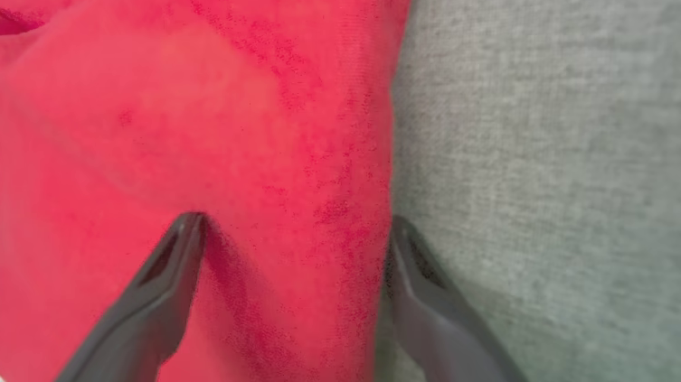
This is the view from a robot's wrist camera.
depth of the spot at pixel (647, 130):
3 in
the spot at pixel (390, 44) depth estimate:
3 in
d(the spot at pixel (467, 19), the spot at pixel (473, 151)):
1 in
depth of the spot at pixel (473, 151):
3 in
